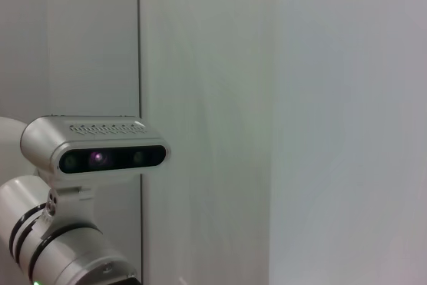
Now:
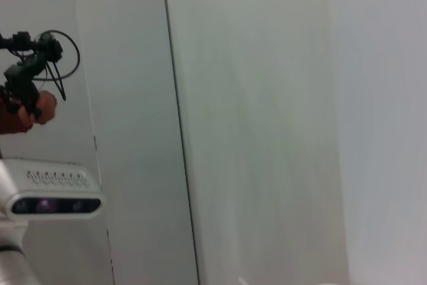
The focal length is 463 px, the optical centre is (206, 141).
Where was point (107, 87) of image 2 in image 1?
[70, 77]
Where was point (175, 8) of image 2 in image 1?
[147, 8]
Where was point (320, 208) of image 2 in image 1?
[258, 219]
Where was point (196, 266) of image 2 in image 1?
[141, 262]
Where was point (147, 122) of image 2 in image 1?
[107, 116]
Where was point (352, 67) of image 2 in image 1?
[288, 99]
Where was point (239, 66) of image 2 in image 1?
[200, 75]
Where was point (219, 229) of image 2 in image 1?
[166, 228]
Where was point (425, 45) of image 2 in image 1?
[346, 92]
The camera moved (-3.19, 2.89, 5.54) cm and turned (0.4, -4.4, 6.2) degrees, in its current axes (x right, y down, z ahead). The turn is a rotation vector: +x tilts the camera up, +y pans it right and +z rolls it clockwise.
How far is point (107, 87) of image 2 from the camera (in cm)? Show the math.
Match in image 1: (70, 77)
Lens distortion: small
With the camera's turn undone = (70, 77) rotated by (-0.4, 4.4, -6.2) degrees = (102, 94)
Disparity in y = 94 - 87 = 7 px, too small to triangulate
Depth by eye ≈ 215.6 cm
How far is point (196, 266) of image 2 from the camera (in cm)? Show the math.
Match in image 1: (141, 262)
Lens distortion: small
With the camera's turn undone = (141, 262) rotated by (-0.4, 4.4, -6.2) degrees = (190, 269)
Disparity in x = 190 - 196 = -6 px, too small to triangulate
Depth by eye ≈ 234.9 cm
